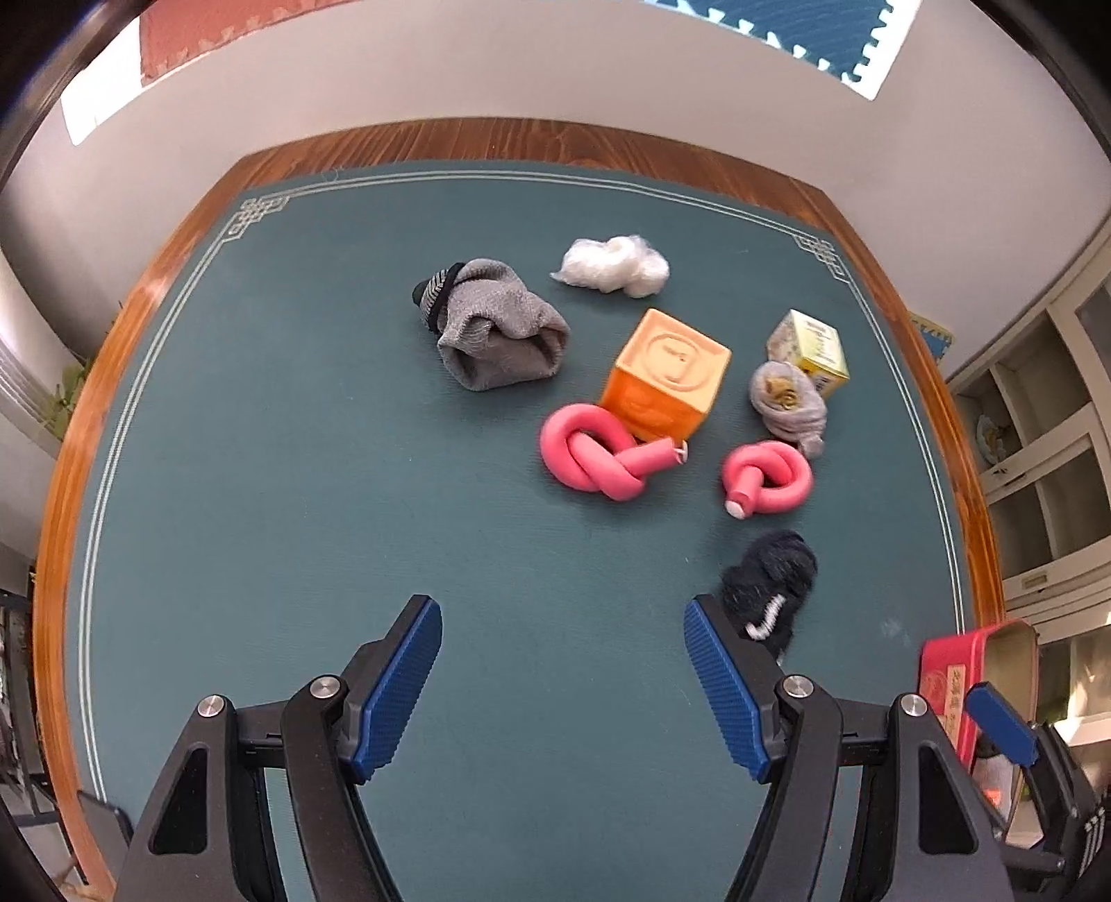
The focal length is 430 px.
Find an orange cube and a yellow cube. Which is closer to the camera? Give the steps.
Orange cube: pixel (669, 370), depth ≈ 21.8 cm
Yellow cube: pixel (800, 339), depth ≈ 25.7 cm
Comparison: 21.8 < 25.7
Closer to the camera: orange cube
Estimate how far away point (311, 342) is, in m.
0.255
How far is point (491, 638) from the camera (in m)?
0.206
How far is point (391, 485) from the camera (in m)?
0.228
